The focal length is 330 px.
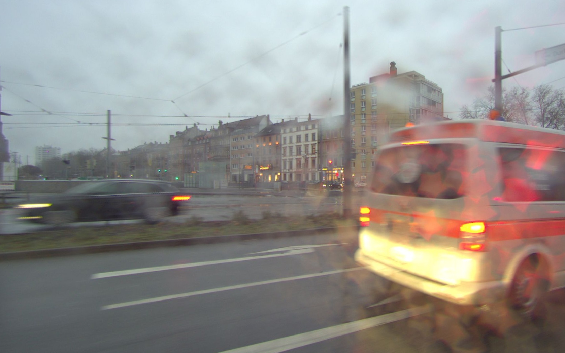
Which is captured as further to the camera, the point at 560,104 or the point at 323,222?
the point at 560,104

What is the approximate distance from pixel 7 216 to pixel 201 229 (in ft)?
26.7

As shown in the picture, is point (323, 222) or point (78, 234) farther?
point (323, 222)

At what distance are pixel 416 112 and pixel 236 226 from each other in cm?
7130

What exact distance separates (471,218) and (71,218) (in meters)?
10.5

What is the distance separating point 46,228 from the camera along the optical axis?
8.89m

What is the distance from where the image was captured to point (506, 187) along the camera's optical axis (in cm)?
328

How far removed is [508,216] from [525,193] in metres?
0.31

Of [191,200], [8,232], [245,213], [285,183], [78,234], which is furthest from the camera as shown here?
[285,183]

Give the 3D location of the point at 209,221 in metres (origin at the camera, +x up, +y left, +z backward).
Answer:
(-1.33, 2.23, -10.31)

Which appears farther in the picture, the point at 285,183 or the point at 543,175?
the point at 285,183

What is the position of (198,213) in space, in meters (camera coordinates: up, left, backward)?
(-1.08, 2.51, -10.11)

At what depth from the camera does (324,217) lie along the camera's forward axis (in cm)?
1104

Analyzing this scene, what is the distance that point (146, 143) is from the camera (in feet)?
178

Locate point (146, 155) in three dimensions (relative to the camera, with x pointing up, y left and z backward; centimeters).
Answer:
(287, 1974, -4923)

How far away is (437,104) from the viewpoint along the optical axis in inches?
538

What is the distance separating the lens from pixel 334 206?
41.9 feet

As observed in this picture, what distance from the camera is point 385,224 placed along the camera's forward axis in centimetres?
395

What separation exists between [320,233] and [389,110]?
68171mm

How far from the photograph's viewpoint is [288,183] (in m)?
51.5

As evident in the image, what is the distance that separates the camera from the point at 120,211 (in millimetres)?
10639

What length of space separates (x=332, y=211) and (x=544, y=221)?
936 cm

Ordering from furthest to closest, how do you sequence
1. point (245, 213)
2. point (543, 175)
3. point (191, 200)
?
point (191, 200) > point (245, 213) > point (543, 175)
